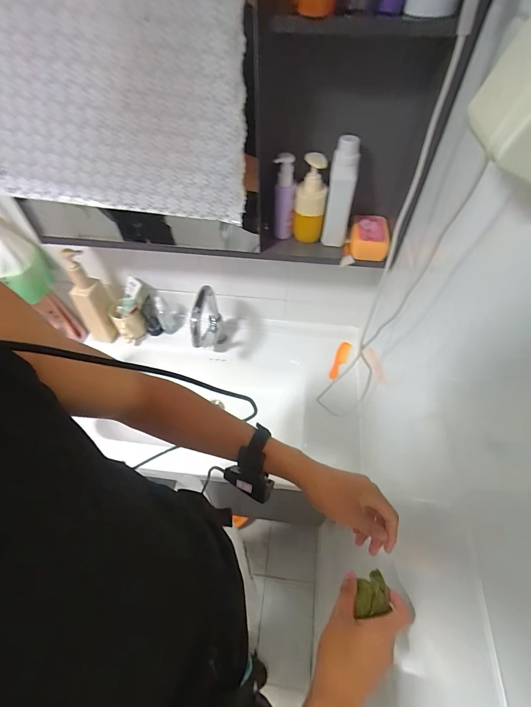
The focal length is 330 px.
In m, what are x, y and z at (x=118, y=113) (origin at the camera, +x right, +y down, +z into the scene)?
(-0.214, -0.349, 0.488)

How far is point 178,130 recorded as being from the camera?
1.653 feet

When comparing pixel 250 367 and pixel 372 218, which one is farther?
pixel 250 367

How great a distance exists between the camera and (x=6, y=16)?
1.327ft

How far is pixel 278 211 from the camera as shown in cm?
67.9

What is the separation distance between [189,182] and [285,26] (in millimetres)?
248

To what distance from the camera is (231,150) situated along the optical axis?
0.520 m

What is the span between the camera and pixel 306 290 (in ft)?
3.007

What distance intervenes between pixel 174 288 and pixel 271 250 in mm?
369

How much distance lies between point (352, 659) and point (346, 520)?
133 mm

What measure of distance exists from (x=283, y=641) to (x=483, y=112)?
151.8 centimetres

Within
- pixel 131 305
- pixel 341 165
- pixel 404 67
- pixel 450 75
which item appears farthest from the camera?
pixel 131 305

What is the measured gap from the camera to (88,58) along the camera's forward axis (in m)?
0.433

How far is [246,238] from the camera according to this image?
1.185m

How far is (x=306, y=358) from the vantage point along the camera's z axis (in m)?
0.990

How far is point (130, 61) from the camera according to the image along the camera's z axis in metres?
0.432

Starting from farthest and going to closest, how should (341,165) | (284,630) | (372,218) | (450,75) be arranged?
1. (284,630)
2. (372,218)
3. (341,165)
4. (450,75)

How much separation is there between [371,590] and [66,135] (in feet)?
2.591

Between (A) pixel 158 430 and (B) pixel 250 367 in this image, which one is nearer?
(A) pixel 158 430

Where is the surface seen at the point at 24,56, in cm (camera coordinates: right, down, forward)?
(-31.3, -38.5, 43.5)

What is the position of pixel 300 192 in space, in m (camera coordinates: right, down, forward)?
(0.066, -0.305, 0.636)

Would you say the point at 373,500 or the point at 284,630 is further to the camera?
the point at 284,630

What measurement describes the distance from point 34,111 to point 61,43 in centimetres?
11.5
